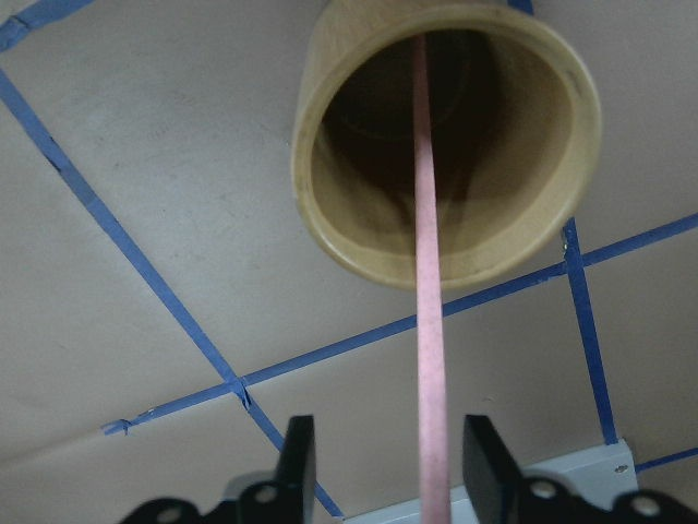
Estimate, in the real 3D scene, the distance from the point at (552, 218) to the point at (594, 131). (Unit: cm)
2.6 cm
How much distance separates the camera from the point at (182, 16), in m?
0.226 m
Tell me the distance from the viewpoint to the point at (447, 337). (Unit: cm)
34.0 cm
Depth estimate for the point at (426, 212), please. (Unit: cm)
16.0 cm
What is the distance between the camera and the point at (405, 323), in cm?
33.1 cm
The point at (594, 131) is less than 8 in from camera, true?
yes
